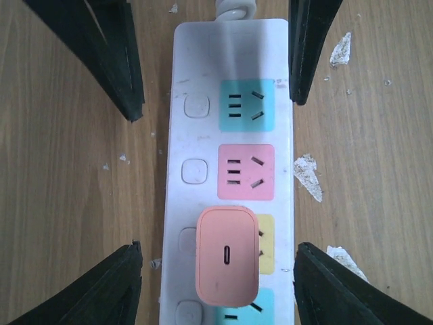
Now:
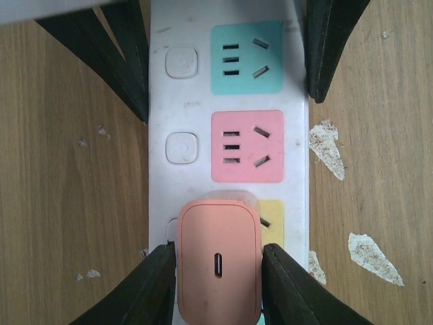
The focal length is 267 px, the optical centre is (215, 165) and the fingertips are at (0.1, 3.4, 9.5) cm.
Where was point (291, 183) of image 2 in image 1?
[280, 201]
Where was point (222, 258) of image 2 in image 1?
[229, 250]
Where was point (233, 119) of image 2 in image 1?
[236, 150]
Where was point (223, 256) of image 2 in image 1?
[231, 248]
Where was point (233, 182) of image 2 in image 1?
[234, 199]
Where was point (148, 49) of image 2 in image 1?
[170, 93]
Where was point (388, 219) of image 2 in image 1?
[357, 233]
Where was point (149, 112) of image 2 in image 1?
[168, 142]
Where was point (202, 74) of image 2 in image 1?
[212, 115]
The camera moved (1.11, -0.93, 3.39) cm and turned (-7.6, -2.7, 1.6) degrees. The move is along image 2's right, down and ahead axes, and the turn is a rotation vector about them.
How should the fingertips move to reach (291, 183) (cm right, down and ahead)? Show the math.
Same point in image 1: (280, 201)
Lens distortion: small
Corrected for the turn = (280, 201) rotated by (7.6, 2.7, -1.6) degrees = (293, 164)
Disparity in y = 164 - 183 = -19 px
Pixels from centre = 164 - 165 = -1 px
Depth = (focal length * move down - pixels from centre * move ahead) / disparity = (267 * (-0.93) - (-1) * 3.39) / (-19) = (-248.31 - (-3.39)) / (-19) = -244.92 / (-19) = 12.9 cm
Right of the camera = (x - centre x) * depth / focal length = (291 - 215) * 12.9 / 267 = 3.7 cm
Down from the camera = (y - centre y) * depth / focal length = (183 - 165) * 12.9 / 267 = 0.9 cm
Offset = (right, down, depth) - fingertips = (3.7, 0.9, 12.9) - (0.1, 3.4, 9.5) = (3.6, -2.5, 3.4) cm
If I closed now, would that point be between the fingertips? no
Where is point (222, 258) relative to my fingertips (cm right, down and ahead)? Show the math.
Same point in image 1: (229, 250)
Lens distortion: small
Corrected for the turn = (229, 250) rotated by (7.6, 2.7, -1.6) degrees = (243, 212)
Disparity in y = 212 - 258 = -46 px
Pixels from centre = 212 - 165 = 47 px
Depth = (focal length * move down - pixels from centre * move ahead) / disparity = (267 * (-0.93) - 47 * 3.39) / (-46) = (-248.31 - 159.33) / (-46) = -407.64 / (-46) = 8.9 cm
Right of the camera = (x - centre x) * depth / focal length = (222 - 215) * 8.9 / 267 = 0.2 cm
Down from the camera = (y - centre y) * depth / focal length = (258 - 165) * 8.9 / 267 = 3.1 cm
Offset = (right, down, depth) - fingertips = (0.2, 3.1, 8.9) - (0.1, 3.4, 9.5) = (0.1, -0.3, -0.6) cm
If I closed now, would that point be between the fingertips? yes
